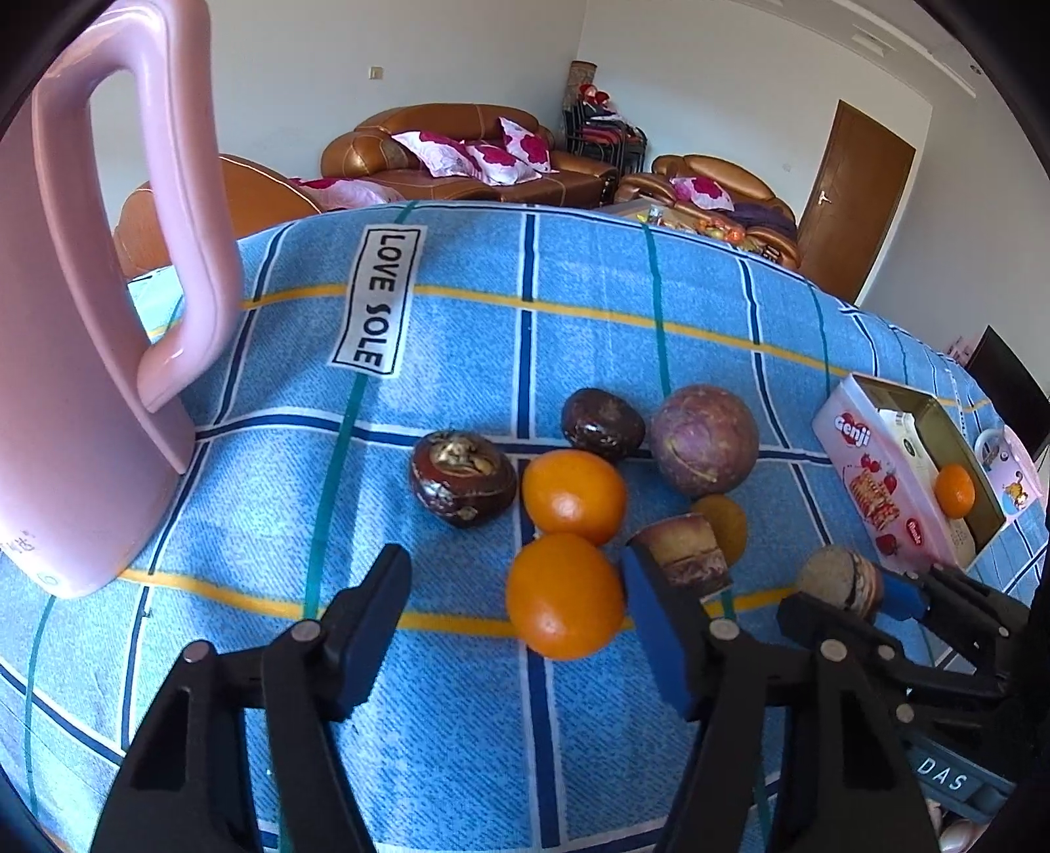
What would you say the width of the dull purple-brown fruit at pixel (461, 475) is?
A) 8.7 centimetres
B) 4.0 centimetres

B)

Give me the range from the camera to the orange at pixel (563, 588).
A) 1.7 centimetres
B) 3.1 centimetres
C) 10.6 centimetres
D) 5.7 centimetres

C)

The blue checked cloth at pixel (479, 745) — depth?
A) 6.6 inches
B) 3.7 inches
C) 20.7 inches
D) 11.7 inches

B)

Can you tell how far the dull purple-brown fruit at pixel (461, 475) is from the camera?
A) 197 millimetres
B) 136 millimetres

B)

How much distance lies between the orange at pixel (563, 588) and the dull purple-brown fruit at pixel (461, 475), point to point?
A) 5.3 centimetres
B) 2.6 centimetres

A)

